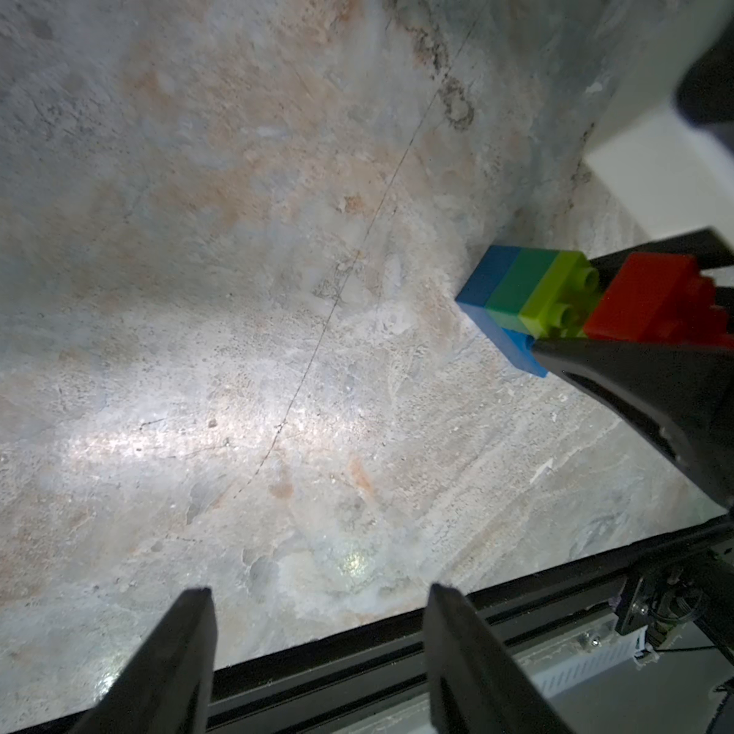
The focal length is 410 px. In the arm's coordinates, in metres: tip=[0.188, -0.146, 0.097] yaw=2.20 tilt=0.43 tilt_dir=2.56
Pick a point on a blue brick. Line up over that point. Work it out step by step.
Blue brick: pixel (514, 345)
Going straight down, the gripper lands at: (232, 434)
Offset right in the picture ~ 0.134 m
Offset up in the picture ~ 0.028 m
Picture right, in the arm's axes = (cos(yaw), sin(yaw)) = (cos(2.20), sin(2.20)) = (-0.589, 0.808)
Picture up, in the arm's axes = (-sin(yaw), cos(yaw)) = (-0.808, -0.589)
Move = offset right * picture right + offset up * picture up = 0.134 * (-0.589, 0.808) + 0.028 * (-0.808, -0.589) = (-0.102, 0.092) m
Goal = tip + move = (0.188, -0.146) + (-0.102, 0.092) = (0.086, -0.054) m
Distance to move = sqrt((-0.102)**2 + 0.092**2) = 0.137 m
Lined up to begin with (within 0.02 m)? 0.137 >= 0.02, so no
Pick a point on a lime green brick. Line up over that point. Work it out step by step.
Lime green brick: pixel (555, 312)
Going straight down, the gripper lands at: (232, 434)
Offset right in the picture ~ 0.129 m
Offset up in the picture ~ 0.046 m
Picture right, in the arm's axes = (cos(yaw), sin(yaw)) = (cos(2.20), sin(2.20)) = (-0.589, 0.808)
Picture up, in the arm's axes = (-sin(yaw), cos(yaw)) = (-0.808, -0.589)
Move = offset right * picture right + offset up * picture up = 0.129 * (-0.589, 0.808) + 0.046 * (-0.808, -0.589) = (-0.113, 0.077) m
Goal = tip + move = (0.188, -0.146) + (-0.113, 0.077) = (0.075, -0.069) m
Distance to move = sqrt((-0.113)**2 + 0.077**2) = 0.137 m
Lined up to begin with (within 0.02 m)? 0.137 >= 0.02, so no
